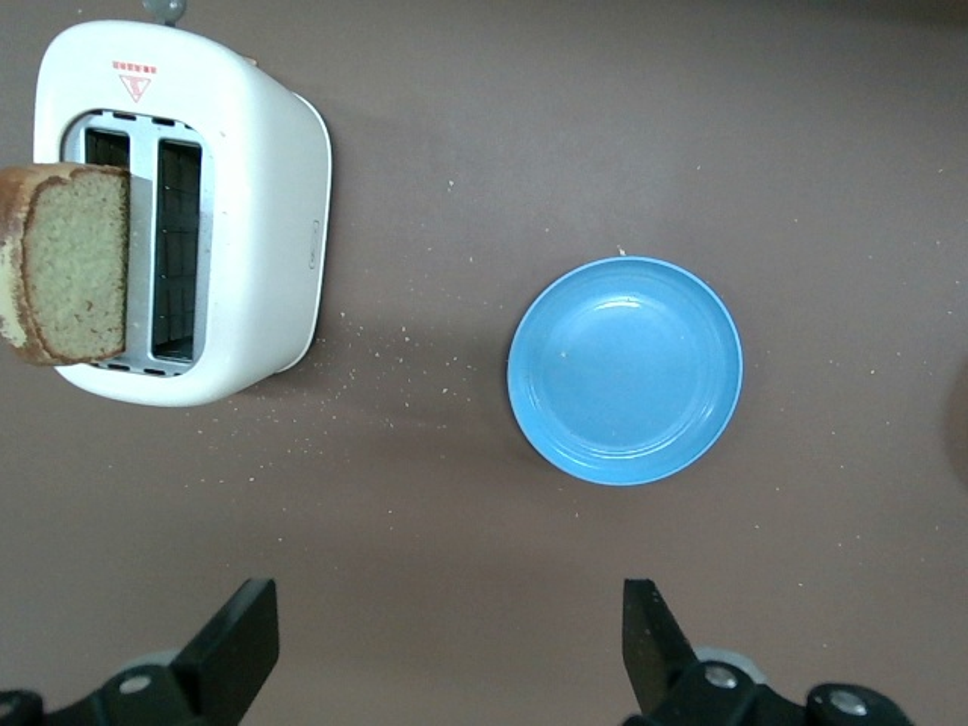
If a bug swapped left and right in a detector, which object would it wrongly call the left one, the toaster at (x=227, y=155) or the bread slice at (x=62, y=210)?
The toaster
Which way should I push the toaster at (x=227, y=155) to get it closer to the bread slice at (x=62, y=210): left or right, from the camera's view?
Left
